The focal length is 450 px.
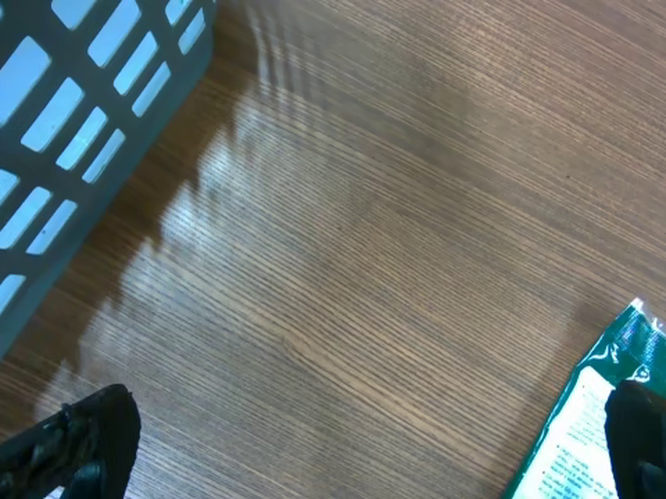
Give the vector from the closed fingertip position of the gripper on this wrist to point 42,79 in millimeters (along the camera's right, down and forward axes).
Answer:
(-97, -87, 52)

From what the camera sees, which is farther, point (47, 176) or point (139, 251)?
point (139, 251)

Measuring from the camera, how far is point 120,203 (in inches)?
10.04

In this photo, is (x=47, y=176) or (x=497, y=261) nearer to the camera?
(x=47, y=176)

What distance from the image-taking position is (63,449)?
75 millimetres

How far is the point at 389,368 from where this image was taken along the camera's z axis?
0.24 metres

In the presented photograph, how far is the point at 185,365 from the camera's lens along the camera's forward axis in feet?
0.79

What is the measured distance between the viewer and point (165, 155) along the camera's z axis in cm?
26.0

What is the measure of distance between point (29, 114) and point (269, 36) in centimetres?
16.1

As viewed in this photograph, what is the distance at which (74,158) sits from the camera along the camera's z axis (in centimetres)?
18.5

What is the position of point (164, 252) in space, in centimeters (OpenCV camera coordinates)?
(-9.0, 0.2, 25.1)

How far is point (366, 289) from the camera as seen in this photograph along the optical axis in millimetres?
248

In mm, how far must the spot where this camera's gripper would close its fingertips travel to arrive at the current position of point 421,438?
160

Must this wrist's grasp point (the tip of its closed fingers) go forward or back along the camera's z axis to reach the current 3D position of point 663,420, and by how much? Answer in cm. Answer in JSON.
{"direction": "back", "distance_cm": 2.2}

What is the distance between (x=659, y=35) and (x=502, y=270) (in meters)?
0.20

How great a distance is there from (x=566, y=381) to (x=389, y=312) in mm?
107

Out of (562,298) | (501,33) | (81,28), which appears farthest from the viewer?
(501,33)

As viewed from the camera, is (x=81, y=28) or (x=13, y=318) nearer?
(x=81, y=28)

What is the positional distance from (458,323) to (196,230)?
0.502 ft

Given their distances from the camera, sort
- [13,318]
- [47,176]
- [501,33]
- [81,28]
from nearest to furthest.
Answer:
[81,28], [47,176], [13,318], [501,33]

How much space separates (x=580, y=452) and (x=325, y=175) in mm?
204

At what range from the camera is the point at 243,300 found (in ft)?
0.81

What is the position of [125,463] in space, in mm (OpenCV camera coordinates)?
(-41, 42, 92)

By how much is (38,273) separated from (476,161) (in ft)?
0.76

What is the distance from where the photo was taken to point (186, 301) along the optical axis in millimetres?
246

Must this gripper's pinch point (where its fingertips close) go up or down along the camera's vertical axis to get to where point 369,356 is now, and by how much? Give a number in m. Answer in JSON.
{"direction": "down", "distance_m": 0.024}

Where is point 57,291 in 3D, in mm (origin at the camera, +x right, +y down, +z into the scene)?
(-143, 22, 247)
